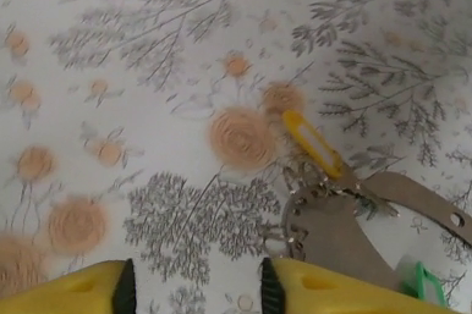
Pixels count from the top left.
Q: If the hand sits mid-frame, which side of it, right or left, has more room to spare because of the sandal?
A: left
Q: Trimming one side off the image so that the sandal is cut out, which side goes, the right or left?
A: right
